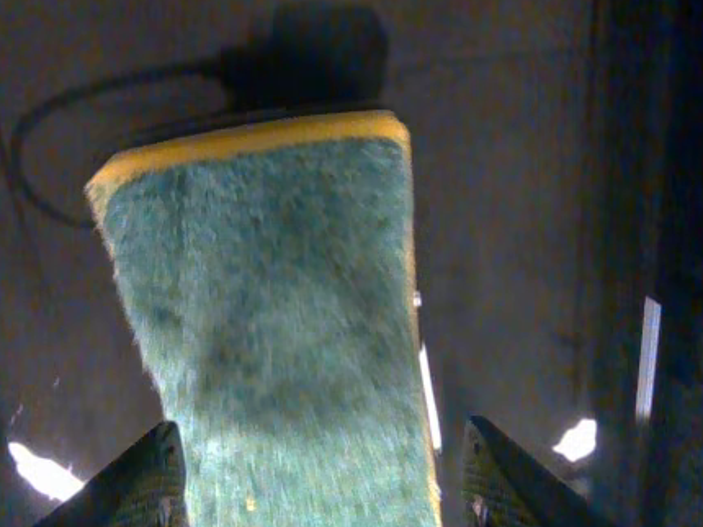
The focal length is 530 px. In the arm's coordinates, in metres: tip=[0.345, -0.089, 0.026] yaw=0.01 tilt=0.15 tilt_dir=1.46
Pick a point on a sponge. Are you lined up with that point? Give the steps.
Sponge: pixel (268, 293)
Spot straight below the gripper: (322, 432)
Error right in the picture ≈ -0.009 m
Error up in the picture ≈ 0.027 m
Picture right, in the arm's axes = (cos(yaw), sin(yaw)) = (cos(0.01), sin(0.01)) = (1.000, 0.010)
Picture up, in the arm's axes = (-sin(yaw), cos(yaw)) = (-0.010, 1.000)
Move = error right · picture right + error up · picture up = -0.009 · (1.000, 0.010) + 0.027 · (-0.010, 1.000) = (-0.009, 0.027) m
New position = tip + move = (0.345, -0.089) + (-0.009, 0.027) = (0.336, -0.062) m
Distance to move = √((-0.009)² + 0.027²) = 0.028 m
Lined up (within 0.02 m)? 0.028 ≥ 0.02, so no
